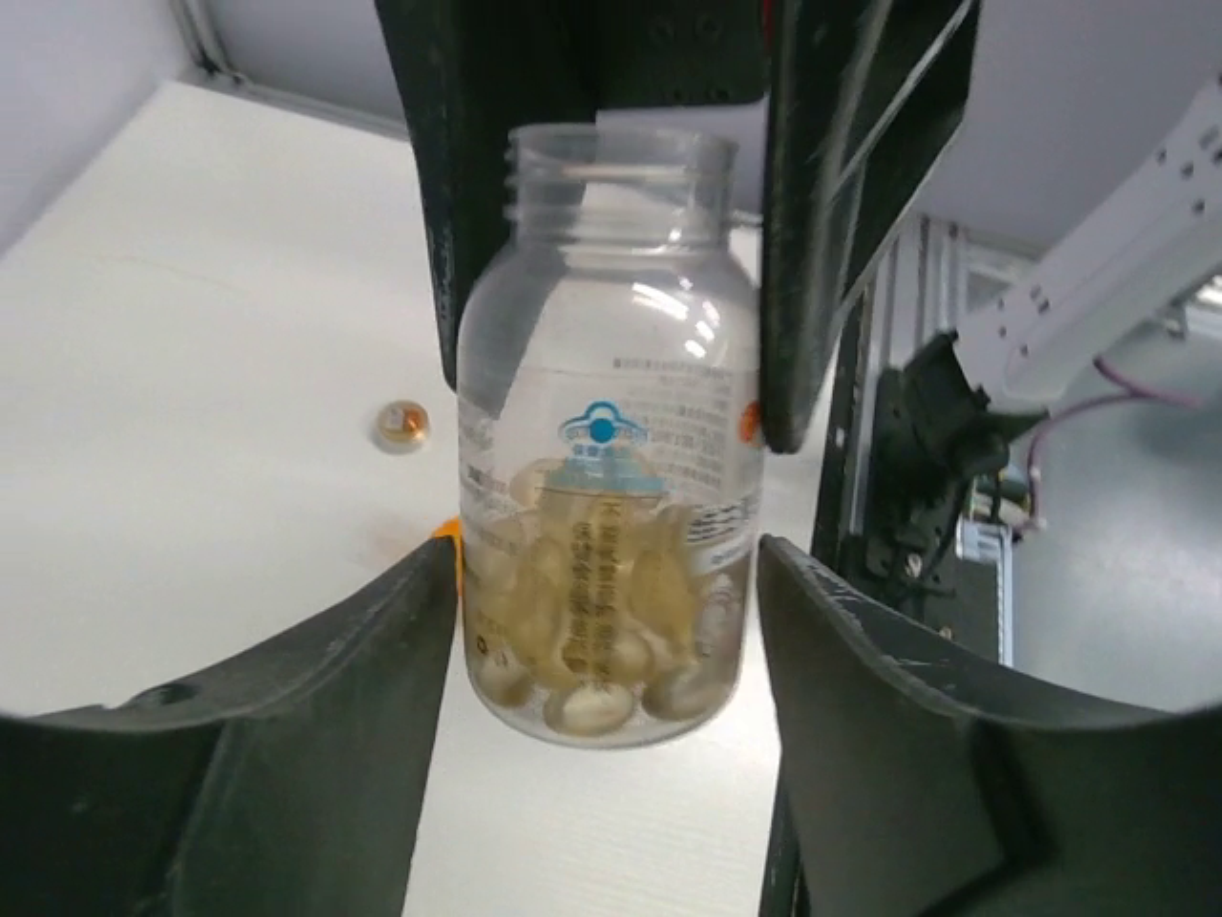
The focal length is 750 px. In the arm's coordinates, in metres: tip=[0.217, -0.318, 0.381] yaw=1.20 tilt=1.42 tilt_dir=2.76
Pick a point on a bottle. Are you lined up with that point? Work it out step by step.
Bottle: at (613, 449)
Where the gripper would land if lowered vertically: (608, 552)
Error right in the image ≈ -0.003 m
Error up in the image ≈ -0.004 m
Image right, in the arm's axes = (cos(yaw), sin(yaw)) = (cos(1.20), sin(1.20)) = (0.362, 0.932)
Image up, in the arm's axes = (-sin(yaw), cos(yaw)) = (-0.932, 0.362)
Move = error right × image right + error up × image up = -0.003 × (0.362, 0.932) + (-0.004) × (-0.932, 0.362) = (0.003, -0.004) m
New position = tip + move = (0.217, -0.318) + (0.003, -0.004) = (0.220, -0.322) m
Distance to move = √(0.003² + (-0.004)²) = 0.005 m
Lined up (within 0.02 m)? 0.005 < 0.02, so yes
